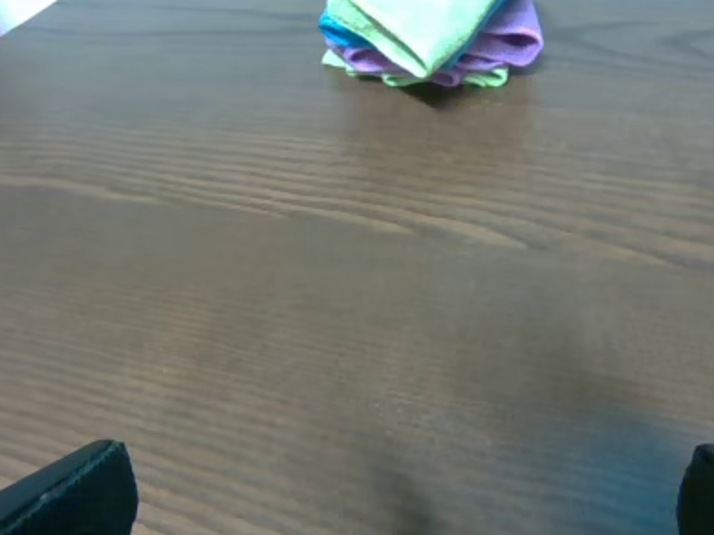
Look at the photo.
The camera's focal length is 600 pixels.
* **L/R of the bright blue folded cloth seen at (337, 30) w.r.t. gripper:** Left
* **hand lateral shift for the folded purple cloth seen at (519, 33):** 3.3 inches to the right
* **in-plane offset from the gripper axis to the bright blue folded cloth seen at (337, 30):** 1.8 inches to the left; 1.4 inches up
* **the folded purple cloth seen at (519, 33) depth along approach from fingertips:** 15.0 inches
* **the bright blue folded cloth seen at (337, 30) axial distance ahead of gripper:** 15.0 inches
